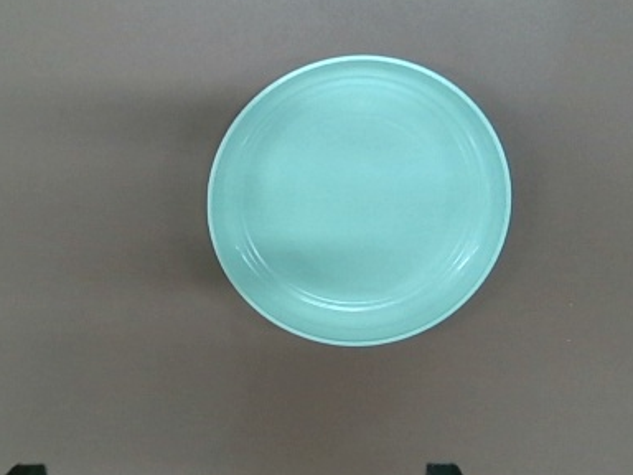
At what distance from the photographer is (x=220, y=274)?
0.460m

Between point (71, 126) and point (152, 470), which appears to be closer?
point (71, 126)

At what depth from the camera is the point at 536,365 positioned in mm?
487

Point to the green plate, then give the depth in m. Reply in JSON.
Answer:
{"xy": [360, 202], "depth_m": 0.440}

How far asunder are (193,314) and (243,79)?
174 mm

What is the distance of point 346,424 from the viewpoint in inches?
19.79

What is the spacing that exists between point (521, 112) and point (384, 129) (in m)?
0.090

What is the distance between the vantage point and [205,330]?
475mm

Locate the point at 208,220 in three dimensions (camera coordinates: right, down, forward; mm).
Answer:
(-71, -11, 418)

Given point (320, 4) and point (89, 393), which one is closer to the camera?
point (320, 4)

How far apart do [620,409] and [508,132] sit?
9.35 inches

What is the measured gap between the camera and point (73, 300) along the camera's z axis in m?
0.465

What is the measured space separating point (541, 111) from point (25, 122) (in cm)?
34.5

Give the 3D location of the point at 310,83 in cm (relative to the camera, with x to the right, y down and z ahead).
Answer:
(-0.4, -9.7, 40.3)

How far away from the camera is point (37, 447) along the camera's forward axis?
19.93 inches

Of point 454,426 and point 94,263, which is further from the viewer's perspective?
point 454,426

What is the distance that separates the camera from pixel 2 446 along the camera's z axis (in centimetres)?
50.6

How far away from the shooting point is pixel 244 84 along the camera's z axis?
417mm
